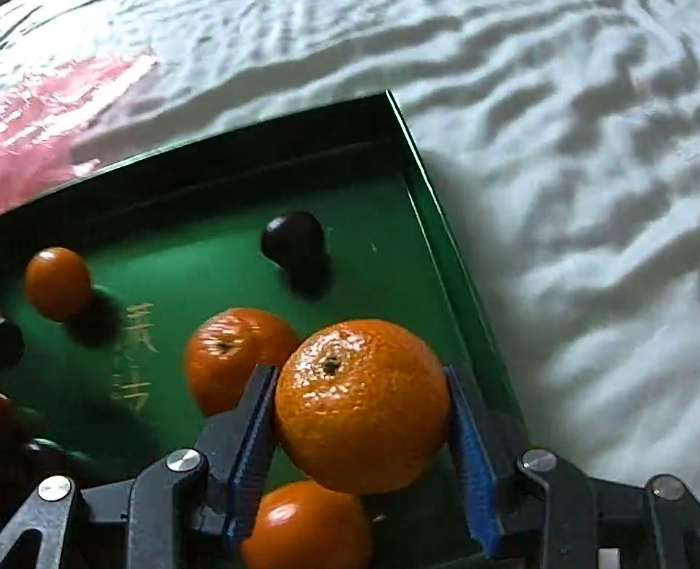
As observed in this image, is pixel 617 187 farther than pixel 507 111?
No

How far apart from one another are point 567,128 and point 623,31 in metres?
0.13

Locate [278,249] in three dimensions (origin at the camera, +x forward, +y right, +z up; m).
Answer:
(0.192, -0.031, 0.015)

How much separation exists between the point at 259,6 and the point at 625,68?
0.33 m

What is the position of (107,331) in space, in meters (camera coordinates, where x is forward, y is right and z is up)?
(0.204, -0.123, -0.025)

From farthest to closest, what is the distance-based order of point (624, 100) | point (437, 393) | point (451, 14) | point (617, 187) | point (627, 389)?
point (451, 14) > point (624, 100) > point (617, 187) > point (627, 389) > point (437, 393)

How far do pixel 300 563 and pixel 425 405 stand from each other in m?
0.07

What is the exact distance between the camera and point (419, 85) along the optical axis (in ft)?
0.84

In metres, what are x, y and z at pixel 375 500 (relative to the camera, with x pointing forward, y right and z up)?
(0.146, 0.009, -0.077)

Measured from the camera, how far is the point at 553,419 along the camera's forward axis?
0.15m

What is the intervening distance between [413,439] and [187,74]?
333mm

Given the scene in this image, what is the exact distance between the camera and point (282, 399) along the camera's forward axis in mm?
100

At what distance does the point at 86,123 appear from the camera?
287 millimetres

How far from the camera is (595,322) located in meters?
0.16

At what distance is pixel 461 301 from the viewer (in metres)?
0.17

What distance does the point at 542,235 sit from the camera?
188mm

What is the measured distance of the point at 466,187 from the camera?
8.34 inches

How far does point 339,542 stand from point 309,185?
0.17 metres

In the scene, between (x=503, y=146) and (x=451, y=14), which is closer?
(x=503, y=146)

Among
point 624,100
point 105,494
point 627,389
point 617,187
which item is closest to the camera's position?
point 105,494

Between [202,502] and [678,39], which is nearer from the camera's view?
[202,502]

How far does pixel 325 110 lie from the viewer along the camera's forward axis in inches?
8.80

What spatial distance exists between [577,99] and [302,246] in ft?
0.59
